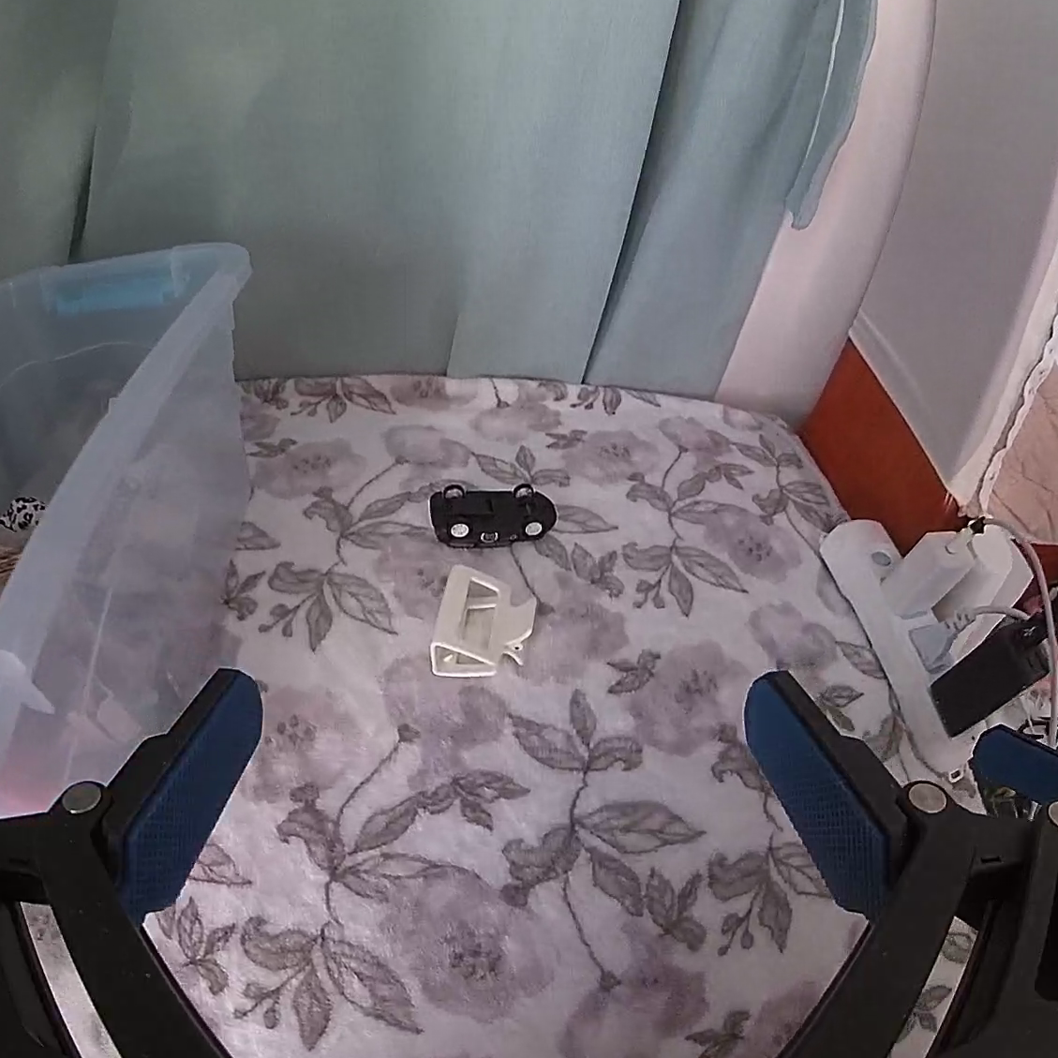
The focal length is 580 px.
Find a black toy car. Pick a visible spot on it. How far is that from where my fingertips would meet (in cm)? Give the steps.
Where the fingertips would meet: pixel (496, 661), depth ~ 13.1 cm
Black toy car: pixel (492, 516), depth ~ 32.7 cm
Ahead = object depth - fingertip depth = 32.7 - 13.1 = 19.6 cm
Right of the fingertips ~ -0.2 cm
Down from the fingertips ~ -3.2 cm
Straight-line distance = sqrt(ahead**2 + right**2 + down**2) = sqrt(19.6**2 + (-0.2)**2 + (-3.2)**2) = 19.9 cm
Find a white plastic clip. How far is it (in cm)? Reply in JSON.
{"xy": [478, 625], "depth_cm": 27.6}
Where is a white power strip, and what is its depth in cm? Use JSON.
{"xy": [891, 616], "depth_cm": 28.9}
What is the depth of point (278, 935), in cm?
17.5
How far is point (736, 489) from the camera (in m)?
0.397
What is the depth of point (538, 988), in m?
0.171
